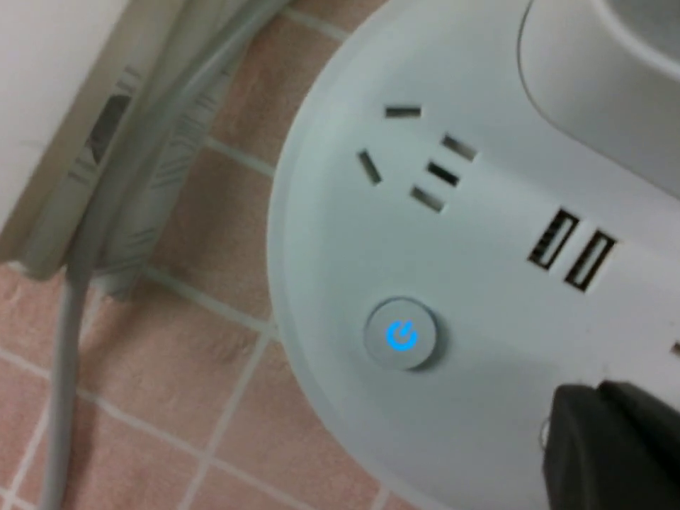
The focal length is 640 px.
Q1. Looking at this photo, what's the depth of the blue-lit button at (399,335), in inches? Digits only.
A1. 5.4

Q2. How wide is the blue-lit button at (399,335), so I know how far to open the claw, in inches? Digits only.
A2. 0.6

